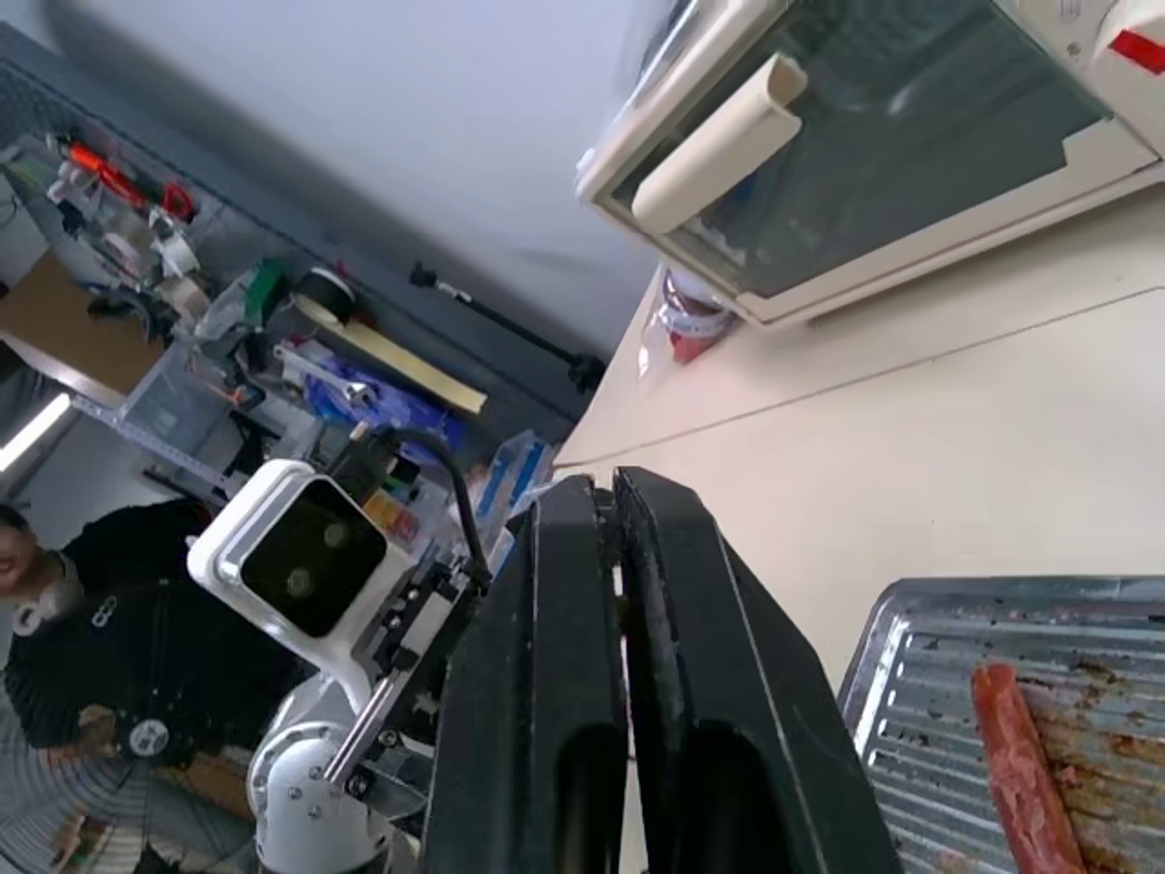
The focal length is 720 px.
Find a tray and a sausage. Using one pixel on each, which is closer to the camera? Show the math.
Tray: pixel (1082, 638), depth ≈ 23.2 cm
Sausage: pixel (1025, 796), depth ≈ 20.9 cm
Comparison: 20.9 < 23.2
Answer: sausage
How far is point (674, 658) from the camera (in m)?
0.06
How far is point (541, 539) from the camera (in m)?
0.07
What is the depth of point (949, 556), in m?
0.31
